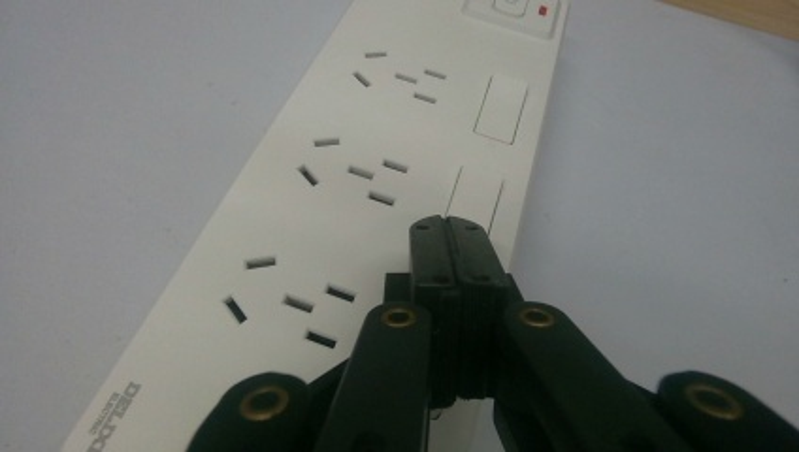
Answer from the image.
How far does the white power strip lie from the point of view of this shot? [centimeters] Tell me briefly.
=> Maybe 14cm.
